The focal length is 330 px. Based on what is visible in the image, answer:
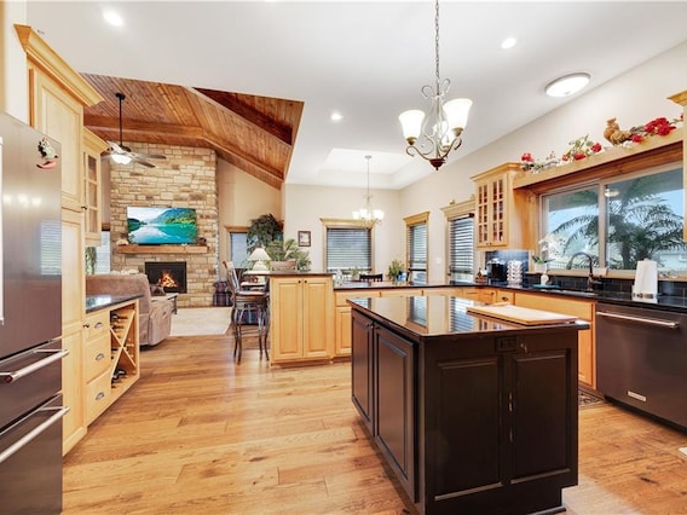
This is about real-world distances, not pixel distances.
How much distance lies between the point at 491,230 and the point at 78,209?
4.48 metres

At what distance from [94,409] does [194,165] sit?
25.5 feet

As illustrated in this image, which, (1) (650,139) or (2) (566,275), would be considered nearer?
(1) (650,139)

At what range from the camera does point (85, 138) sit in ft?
10.7

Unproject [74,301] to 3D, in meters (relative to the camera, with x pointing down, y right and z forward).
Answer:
(0.28, -1.72, 2.09)

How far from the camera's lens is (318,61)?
2.91 m

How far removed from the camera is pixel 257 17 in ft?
7.87

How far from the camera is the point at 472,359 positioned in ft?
4.90

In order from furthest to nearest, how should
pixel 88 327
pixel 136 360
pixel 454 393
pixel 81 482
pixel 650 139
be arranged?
pixel 136 360 → pixel 650 139 → pixel 88 327 → pixel 81 482 → pixel 454 393

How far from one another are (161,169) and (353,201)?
522 centimetres

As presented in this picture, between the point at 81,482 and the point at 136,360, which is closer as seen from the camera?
the point at 81,482

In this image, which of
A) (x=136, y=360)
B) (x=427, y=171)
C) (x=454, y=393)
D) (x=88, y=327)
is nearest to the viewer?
(x=454, y=393)

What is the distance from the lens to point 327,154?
560cm

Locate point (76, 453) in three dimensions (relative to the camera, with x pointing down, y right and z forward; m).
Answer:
(1.26, -1.71, 2.10)

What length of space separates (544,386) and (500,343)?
1.07 feet

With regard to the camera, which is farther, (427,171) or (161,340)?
(427,171)

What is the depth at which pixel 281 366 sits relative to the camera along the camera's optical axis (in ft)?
12.5

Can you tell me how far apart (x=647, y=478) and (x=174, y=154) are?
1017 centimetres

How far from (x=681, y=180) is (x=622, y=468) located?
2.42m

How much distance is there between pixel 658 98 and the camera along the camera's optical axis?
2916mm

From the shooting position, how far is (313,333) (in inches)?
154

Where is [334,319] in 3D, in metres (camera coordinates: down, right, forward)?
(0.75, -0.11, 3.97)

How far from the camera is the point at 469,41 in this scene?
104 inches
